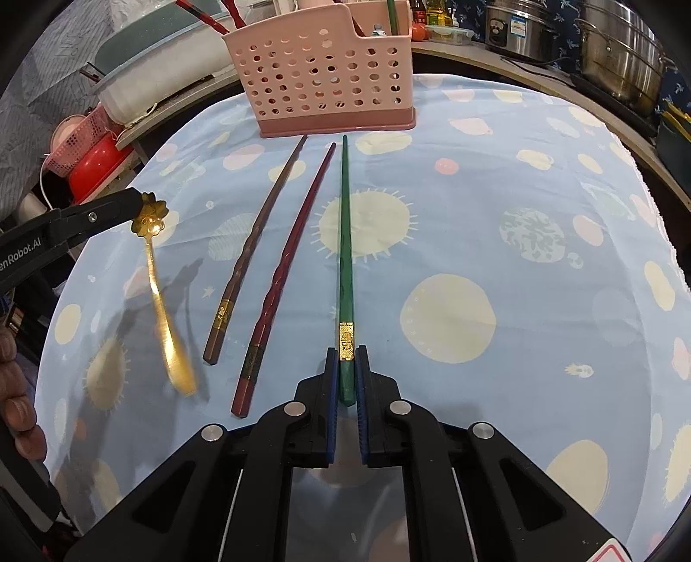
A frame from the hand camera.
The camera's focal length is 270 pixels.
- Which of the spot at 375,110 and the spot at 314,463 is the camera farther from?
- The spot at 375,110.
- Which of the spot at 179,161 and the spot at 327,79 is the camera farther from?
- The spot at 179,161.
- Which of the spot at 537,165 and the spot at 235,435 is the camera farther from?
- The spot at 537,165.
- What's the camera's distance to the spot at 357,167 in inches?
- 8.2 inches.
